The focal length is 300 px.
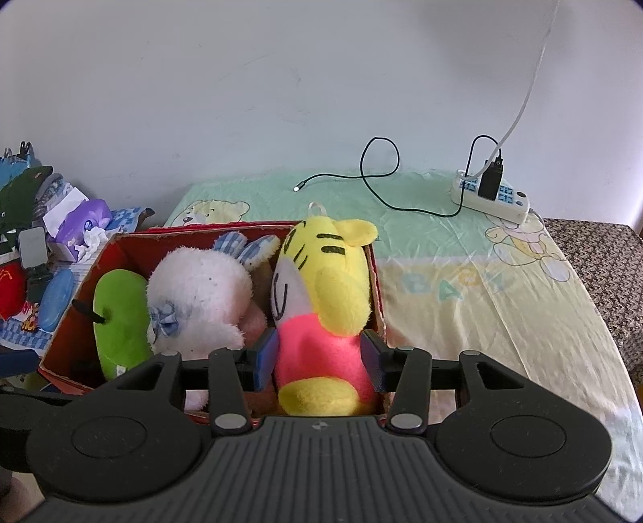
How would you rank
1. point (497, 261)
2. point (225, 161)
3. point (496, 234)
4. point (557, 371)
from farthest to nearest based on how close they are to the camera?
point (225, 161) → point (496, 234) → point (497, 261) → point (557, 371)

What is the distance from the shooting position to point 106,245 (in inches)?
11.11

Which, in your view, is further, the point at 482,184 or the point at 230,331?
the point at 482,184

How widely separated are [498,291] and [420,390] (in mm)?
394

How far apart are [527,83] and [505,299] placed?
524 mm

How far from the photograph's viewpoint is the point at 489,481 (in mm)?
36

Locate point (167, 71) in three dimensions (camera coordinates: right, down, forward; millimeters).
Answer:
(-329, -404, 484)

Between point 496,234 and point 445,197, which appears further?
point 445,197

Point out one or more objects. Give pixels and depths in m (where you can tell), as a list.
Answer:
- bed sheet (462, 290): 0.393 m
- power strip (504, 206): 0.499 m
- black cable (377, 172)
- pink shirt (317, 352): 0.195 m

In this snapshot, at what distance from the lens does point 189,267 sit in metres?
0.191

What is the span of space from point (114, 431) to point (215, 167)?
687 mm

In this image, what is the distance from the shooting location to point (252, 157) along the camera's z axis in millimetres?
636

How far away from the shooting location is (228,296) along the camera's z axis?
0.198 metres

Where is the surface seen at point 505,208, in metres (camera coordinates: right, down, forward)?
(0.356, -0.103, 0.500)

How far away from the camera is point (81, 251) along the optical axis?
0.483m

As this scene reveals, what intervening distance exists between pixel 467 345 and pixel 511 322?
8.5cm

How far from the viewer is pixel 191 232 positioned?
0.974 ft

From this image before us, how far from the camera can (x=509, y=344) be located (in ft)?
1.053
